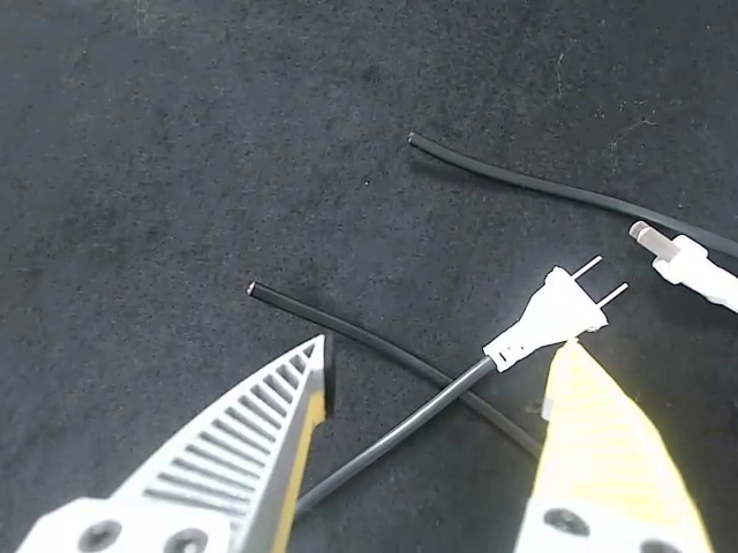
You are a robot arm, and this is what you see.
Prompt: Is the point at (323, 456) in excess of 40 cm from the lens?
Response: no

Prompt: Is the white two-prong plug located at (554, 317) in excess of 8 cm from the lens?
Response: yes

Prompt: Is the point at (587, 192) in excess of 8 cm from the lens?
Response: yes

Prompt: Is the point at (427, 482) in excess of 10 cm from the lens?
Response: yes

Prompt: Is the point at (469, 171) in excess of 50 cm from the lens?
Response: no

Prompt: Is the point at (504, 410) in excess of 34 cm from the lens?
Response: no

